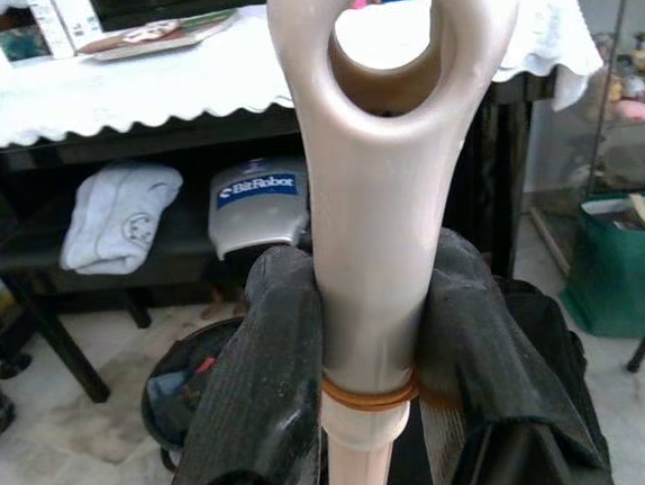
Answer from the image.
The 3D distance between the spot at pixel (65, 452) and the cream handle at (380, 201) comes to 1.205 m.
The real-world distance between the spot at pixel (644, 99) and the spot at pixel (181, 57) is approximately 0.949 m.
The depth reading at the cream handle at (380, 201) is 0.065 m.
